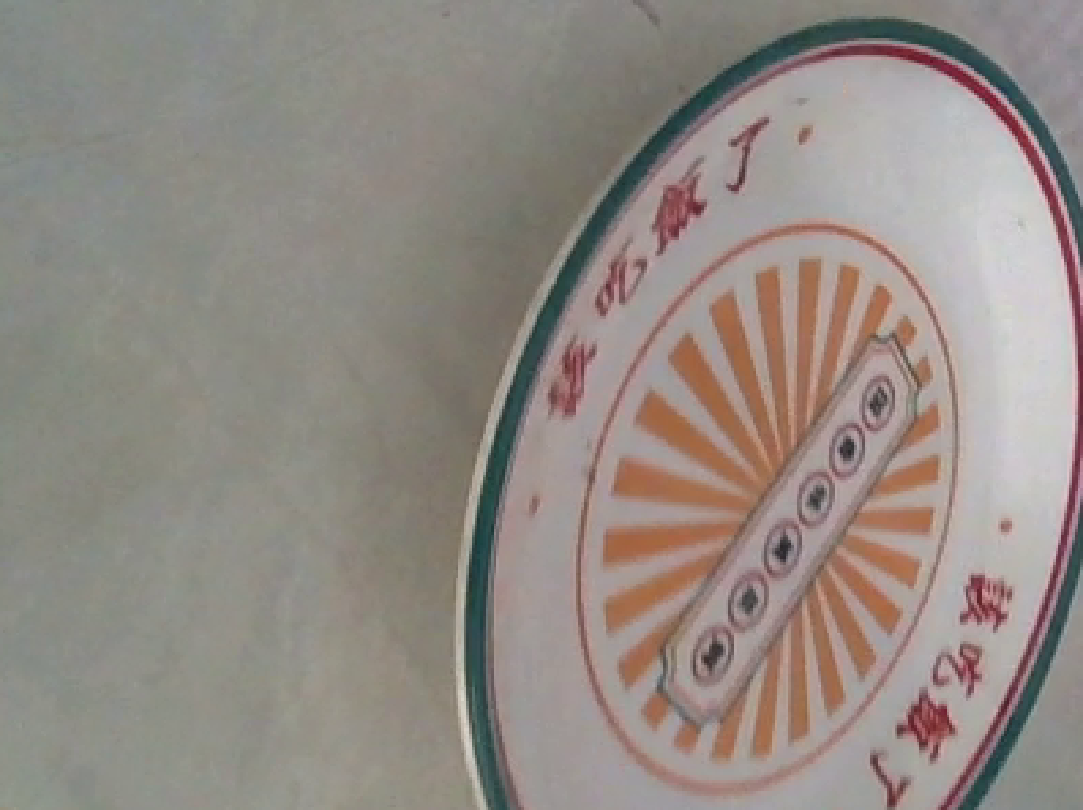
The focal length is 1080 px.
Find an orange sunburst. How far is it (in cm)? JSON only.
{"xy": [787, 514], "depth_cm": 23.9}
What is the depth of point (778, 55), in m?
0.182
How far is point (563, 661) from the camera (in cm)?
20.4
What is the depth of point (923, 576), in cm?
27.8
